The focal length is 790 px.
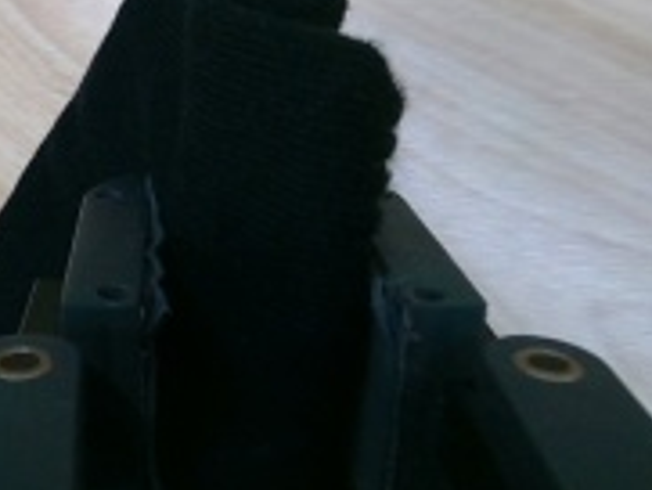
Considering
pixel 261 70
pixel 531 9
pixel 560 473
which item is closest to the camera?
pixel 560 473

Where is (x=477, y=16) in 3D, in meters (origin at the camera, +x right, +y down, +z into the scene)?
(0.028, -0.043, 0.153)

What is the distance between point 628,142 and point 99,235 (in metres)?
0.098

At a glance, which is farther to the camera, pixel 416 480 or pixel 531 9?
pixel 531 9

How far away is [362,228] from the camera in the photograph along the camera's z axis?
0.284 feet

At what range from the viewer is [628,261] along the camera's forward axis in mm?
141

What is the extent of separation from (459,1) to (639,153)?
0.137 feet

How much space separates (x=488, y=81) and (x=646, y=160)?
2.9cm

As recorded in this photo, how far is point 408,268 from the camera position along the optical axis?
0.084 m

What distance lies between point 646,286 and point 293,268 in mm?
76

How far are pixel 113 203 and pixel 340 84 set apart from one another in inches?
1.20

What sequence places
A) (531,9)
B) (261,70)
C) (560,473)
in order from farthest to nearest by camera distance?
(531,9), (261,70), (560,473)

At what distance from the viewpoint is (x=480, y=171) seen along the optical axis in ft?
0.482

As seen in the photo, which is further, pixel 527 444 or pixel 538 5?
pixel 538 5

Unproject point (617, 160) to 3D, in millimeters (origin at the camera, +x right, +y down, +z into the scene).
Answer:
(48, -15, 144)

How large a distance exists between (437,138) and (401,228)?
6.1cm

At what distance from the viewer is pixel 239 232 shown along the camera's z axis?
0.086m

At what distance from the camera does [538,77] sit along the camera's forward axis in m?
0.149

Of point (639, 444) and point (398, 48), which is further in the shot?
point (398, 48)

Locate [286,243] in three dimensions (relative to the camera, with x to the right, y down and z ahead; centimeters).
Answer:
(-0.5, 0.0, 8.6)

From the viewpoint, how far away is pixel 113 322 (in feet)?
0.236

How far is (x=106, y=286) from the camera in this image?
0.074 m

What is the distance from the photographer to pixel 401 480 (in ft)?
0.271
